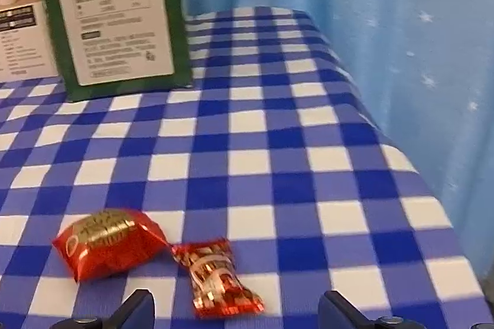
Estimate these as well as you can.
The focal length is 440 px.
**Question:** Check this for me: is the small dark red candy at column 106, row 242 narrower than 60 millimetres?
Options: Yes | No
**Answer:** Yes

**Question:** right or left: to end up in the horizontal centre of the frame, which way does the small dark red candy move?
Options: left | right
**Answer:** right

